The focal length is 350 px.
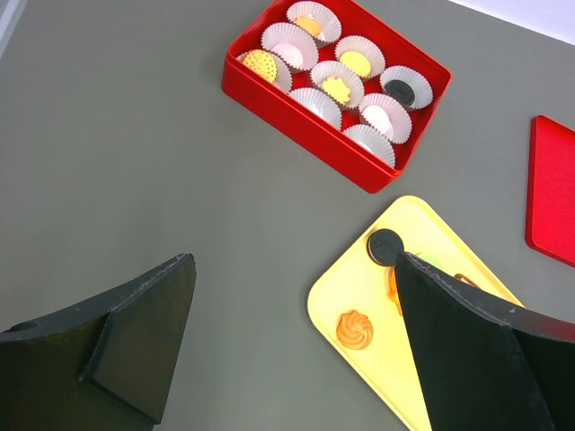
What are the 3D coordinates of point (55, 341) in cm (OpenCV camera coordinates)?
(-4.5, 2.4, 6.6)

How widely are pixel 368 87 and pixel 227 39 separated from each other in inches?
8.11

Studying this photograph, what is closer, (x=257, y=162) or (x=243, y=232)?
(x=243, y=232)

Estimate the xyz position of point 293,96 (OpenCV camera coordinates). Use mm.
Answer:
(2, -151, 443)

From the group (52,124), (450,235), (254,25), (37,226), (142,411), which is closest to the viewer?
(142,411)

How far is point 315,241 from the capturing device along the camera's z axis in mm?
413

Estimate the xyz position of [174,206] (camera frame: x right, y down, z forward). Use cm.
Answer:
(-12.8, -1.1, 38.2)

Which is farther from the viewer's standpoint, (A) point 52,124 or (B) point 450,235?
(B) point 450,235

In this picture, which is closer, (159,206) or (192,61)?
(159,206)

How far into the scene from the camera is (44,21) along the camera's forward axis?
1.339 ft

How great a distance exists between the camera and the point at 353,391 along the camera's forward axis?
37.1cm

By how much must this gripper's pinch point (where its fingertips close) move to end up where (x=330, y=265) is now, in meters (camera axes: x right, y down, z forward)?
(0.043, 0.038, 0.260)

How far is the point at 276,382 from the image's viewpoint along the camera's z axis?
353 millimetres

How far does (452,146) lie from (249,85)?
1.030 feet

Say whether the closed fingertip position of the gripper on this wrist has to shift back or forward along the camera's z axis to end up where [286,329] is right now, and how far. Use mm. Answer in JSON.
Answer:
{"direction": "forward", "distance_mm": 223}

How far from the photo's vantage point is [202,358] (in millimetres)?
342

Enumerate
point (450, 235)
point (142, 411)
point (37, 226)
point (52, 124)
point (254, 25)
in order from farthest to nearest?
point (450, 235)
point (254, 25)
point (52, 124)
point (37, 226)
point (142, 411)

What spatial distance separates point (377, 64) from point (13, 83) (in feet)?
1.476

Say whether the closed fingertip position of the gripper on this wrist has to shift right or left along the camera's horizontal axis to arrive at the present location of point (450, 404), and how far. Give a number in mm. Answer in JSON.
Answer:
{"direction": "right", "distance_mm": 42}

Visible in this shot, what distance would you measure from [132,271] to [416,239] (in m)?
0.335

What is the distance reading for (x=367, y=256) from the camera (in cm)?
42.2

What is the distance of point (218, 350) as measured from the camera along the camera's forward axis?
1.143 feet

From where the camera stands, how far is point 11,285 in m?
0.318

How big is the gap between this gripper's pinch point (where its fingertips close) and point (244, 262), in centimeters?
24.1

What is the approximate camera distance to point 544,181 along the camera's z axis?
546 millimetres

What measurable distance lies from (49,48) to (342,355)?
476mm

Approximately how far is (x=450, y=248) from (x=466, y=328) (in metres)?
0.410
